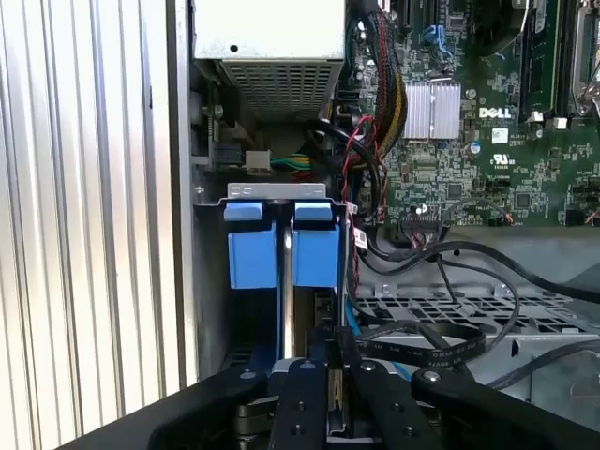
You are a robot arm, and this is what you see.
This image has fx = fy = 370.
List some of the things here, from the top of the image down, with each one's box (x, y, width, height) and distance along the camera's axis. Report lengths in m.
1. green computer motherboard: [352, 0, 248, 226]; 0.304 m
2. silver heat sink: [194, 0, 151, 122]; 0.153 m
3. red cable: [374, 15, 14, 113]; 0.223 m
4. blue cable: [438, 25, 15, 32]; 0.282 m
5. silver heat sink: [403, 82, 58, 58]; 0.294 m
6. black cable: [305, 120, 76, 95]; 0.227 m
7. black cable: [366, 228, 51, 45]; 0.312 m
8. black cable: [438, 259, 82, 93]; 0.236 m
9. black cable: [487, 339, 113, 51]; 0.228 m

